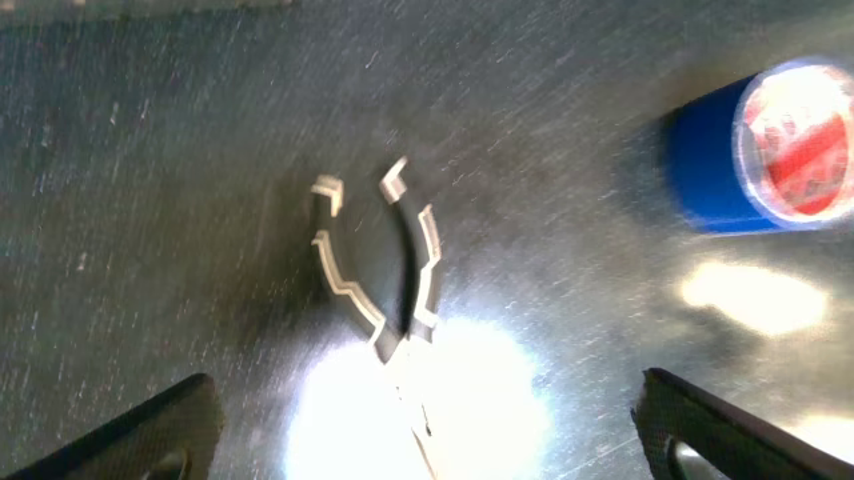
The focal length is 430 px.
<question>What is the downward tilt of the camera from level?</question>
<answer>approximately 74 degrees</answer>
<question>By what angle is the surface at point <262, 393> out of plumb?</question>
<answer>approximately 90 degrees</answer>
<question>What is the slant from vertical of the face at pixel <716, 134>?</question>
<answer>approximately 4 degrees</answer>
